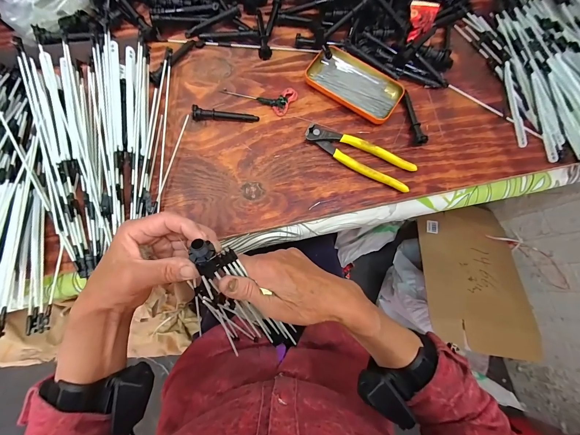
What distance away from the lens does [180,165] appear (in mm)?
386

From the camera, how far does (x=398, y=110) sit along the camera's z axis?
426 millimetres

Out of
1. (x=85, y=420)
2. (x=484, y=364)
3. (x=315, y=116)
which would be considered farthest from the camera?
(x=484, y=364)

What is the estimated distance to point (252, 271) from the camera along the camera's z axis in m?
0.277

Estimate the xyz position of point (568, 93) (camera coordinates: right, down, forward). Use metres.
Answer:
(0.447, -0.199, 0.433)

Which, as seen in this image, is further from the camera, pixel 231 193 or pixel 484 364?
pixel 484 364

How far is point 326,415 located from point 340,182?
275 mm

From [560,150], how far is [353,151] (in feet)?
1.081

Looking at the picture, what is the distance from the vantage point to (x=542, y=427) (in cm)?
95.6

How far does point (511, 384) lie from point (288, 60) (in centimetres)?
143.6

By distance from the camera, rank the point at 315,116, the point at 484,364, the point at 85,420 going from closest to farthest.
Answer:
the point at 85,420
the point at 315,116
the point at 484,364

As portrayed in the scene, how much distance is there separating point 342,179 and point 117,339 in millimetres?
336

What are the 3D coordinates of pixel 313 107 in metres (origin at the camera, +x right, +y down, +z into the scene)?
(0.037, -0.173, 0.423)

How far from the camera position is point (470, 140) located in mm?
424

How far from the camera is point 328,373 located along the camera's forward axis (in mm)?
405

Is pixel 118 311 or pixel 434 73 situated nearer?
pixel 118 311

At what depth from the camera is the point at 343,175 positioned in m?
0.394

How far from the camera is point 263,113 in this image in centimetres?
41.1

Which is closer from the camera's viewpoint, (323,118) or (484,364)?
(323,118)

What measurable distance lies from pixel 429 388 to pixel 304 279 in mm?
170

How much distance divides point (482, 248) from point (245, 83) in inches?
32.96

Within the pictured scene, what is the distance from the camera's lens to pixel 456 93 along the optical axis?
44.4 centimetres

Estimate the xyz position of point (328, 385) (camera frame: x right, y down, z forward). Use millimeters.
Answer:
(55, 240, 387)
